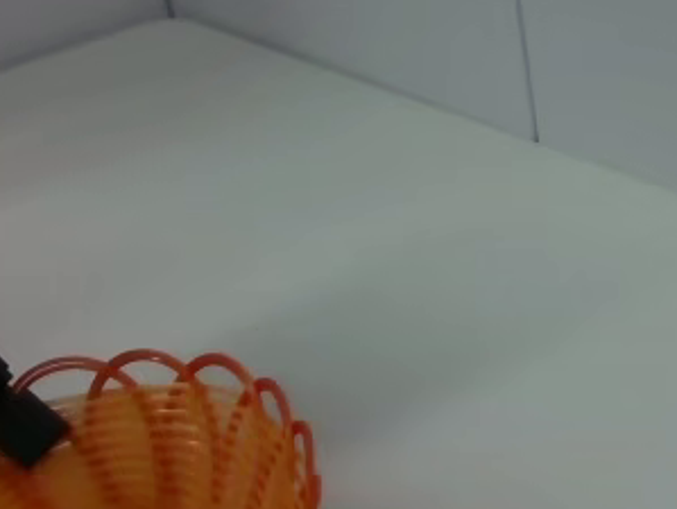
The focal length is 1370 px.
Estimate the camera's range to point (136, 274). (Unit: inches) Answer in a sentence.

The distance between the lens and point (136, 274) is 24.4 in.

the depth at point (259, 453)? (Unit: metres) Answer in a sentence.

In this image, the depth of point (259, 453) is roughly 0.431 m.

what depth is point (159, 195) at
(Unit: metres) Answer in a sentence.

The estimated depth of point (159, 195) from the camera is 0.695 m.

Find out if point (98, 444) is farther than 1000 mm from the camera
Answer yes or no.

no

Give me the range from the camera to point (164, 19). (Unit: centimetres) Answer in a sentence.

From where the picture was taken, point (164, 19) is about 96.2 cm away.

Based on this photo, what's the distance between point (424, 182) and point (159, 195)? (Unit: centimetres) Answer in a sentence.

The straight-line distance between point (424, 182) and point (159, 195) is 13.6 cm.

